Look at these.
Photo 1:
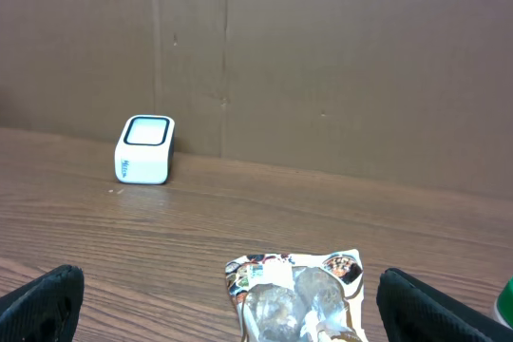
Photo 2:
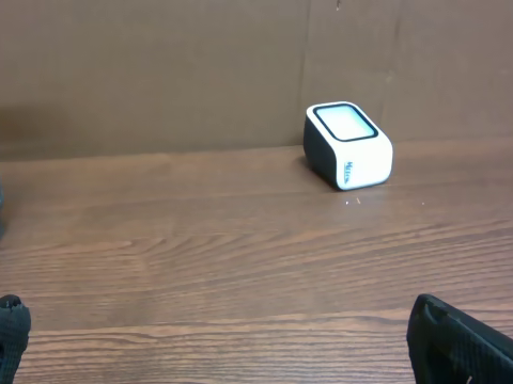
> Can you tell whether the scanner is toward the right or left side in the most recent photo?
Right
